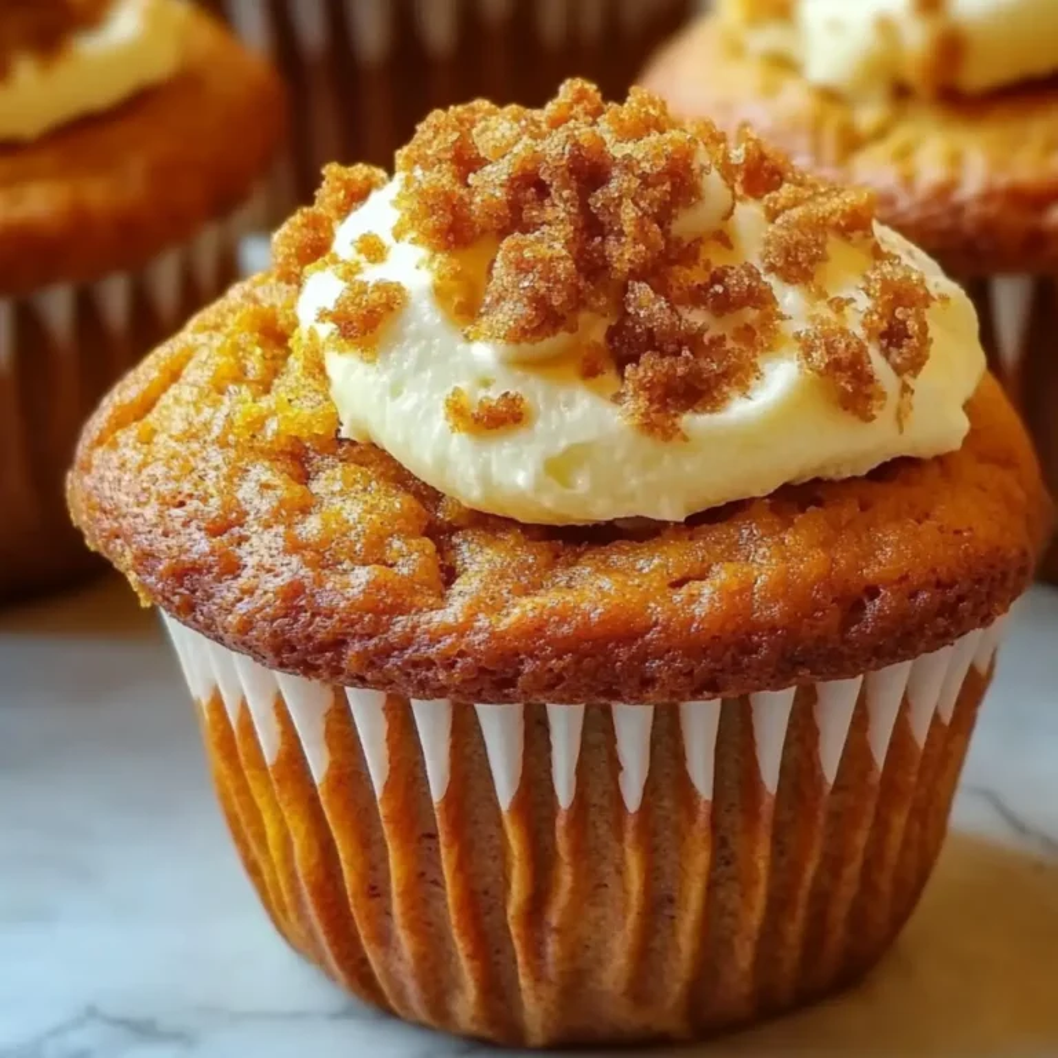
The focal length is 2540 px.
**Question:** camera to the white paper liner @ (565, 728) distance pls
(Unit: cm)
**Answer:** Around 20.8 cm.

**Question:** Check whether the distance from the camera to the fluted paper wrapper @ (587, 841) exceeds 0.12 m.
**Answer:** Yes.

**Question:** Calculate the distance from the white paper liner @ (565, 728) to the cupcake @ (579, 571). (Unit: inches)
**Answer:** Around 0.5 in.

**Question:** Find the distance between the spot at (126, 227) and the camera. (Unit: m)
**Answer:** Around 0.286 m.

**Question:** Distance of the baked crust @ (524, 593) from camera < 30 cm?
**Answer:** Yes.

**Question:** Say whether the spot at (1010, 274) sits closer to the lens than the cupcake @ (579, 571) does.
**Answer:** No.

